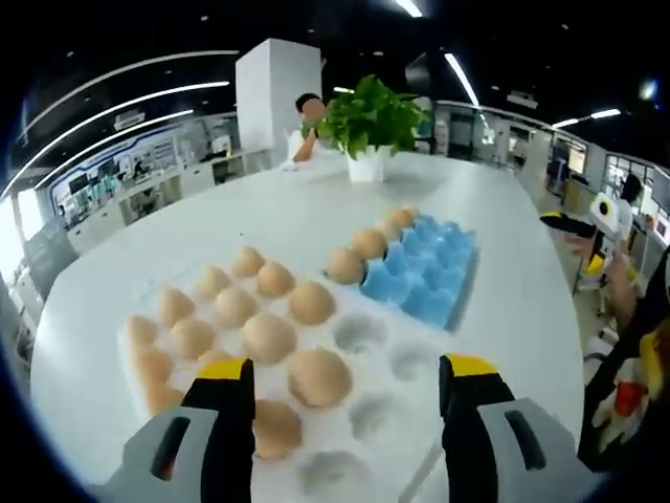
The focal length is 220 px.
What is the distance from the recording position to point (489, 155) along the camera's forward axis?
4.843 metres

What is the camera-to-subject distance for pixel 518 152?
4234mm

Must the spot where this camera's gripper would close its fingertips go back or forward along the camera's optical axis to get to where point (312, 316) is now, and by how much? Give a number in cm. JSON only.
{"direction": "forward", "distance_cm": 5.8}

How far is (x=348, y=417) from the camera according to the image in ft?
0.379

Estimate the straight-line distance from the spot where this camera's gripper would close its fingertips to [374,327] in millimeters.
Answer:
63

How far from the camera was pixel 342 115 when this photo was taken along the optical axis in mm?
557

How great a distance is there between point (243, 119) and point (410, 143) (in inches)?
137.96

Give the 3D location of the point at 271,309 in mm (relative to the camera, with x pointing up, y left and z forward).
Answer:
(-49, 65, 193)

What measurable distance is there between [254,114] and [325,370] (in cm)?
366.6

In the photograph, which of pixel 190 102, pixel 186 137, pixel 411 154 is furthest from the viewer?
pixel 186 137

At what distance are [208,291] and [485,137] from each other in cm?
702.9

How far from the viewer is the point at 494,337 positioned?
0.189 meters

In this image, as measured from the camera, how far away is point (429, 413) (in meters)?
0.117

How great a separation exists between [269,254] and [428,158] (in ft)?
4.500

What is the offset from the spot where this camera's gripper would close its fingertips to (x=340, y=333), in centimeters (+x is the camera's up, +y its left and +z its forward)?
(-1.3, -0.1, 5.0)

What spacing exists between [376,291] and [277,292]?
0.103 metres

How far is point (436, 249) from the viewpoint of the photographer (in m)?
0.274

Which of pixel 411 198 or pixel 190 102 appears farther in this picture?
pixel 190 102

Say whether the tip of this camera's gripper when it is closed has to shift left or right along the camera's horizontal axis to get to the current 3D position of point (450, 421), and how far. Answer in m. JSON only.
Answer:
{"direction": "right", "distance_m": 0.045}

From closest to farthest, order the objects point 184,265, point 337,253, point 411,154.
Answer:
point 337,253 → point 184,265 → point 411,154

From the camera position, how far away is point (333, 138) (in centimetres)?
62.0

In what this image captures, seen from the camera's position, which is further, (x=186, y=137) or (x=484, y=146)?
(x=484, y=146)

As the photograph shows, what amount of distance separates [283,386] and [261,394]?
1.7cm

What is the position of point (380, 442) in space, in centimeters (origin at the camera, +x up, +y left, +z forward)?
(-11.6, -2.4, 10.1)

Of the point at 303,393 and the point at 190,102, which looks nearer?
the point at 303,393

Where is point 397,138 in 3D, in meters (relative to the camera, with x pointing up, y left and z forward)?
(0.354, -0.166, 0.590)

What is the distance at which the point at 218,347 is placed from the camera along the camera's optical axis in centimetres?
14.7
